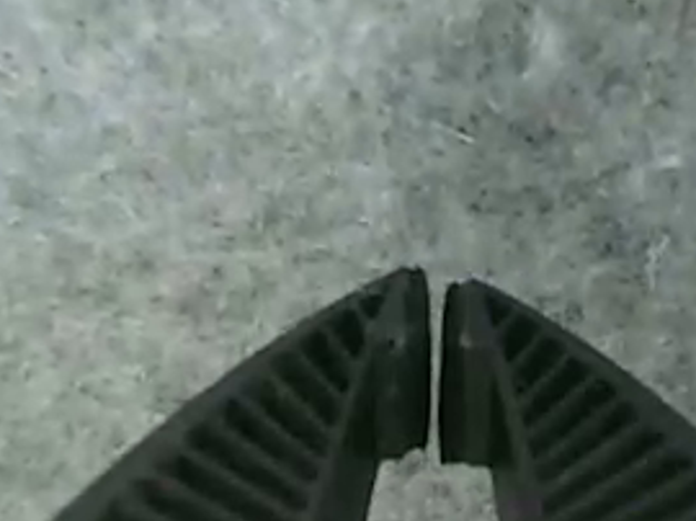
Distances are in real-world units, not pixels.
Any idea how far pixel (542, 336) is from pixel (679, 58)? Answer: 4.4 cm.
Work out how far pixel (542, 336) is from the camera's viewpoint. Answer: 11.8 cm.
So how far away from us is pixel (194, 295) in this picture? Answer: 14.8 cm.
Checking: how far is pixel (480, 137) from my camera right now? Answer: 14.3 cm.
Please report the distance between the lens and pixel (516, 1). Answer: 13.9 cm.
